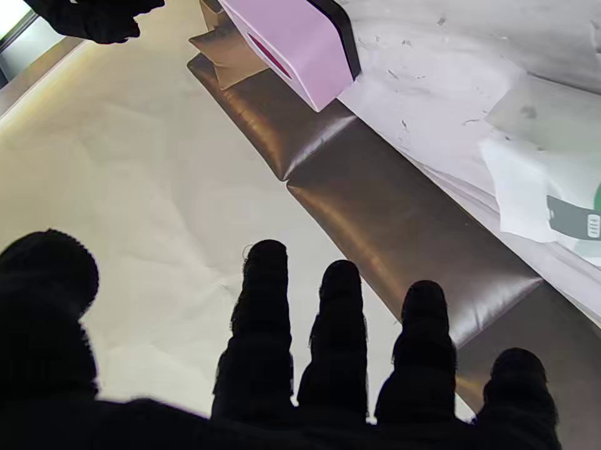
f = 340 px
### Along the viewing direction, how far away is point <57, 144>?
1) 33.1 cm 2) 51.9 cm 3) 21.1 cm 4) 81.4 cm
4)

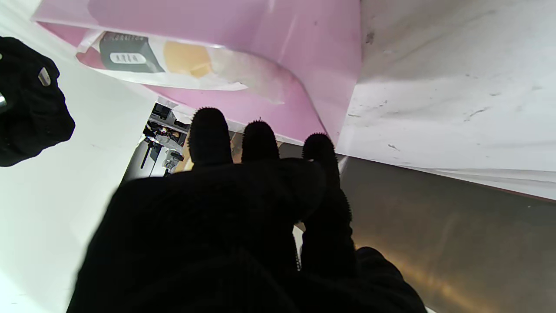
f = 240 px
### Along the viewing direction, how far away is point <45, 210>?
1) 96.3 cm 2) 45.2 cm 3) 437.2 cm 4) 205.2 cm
1)

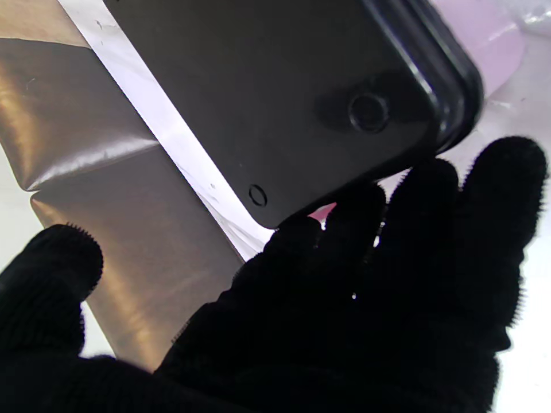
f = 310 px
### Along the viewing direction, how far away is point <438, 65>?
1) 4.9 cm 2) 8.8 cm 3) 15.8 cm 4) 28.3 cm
2)

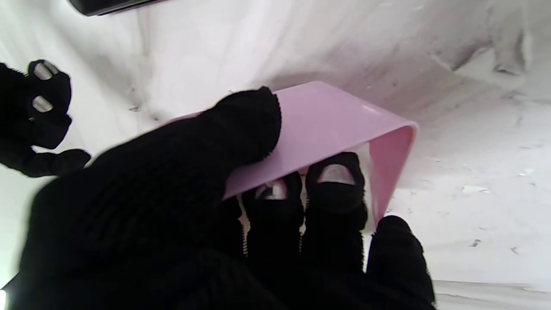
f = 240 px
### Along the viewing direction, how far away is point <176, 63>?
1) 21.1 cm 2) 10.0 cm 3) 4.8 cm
1)

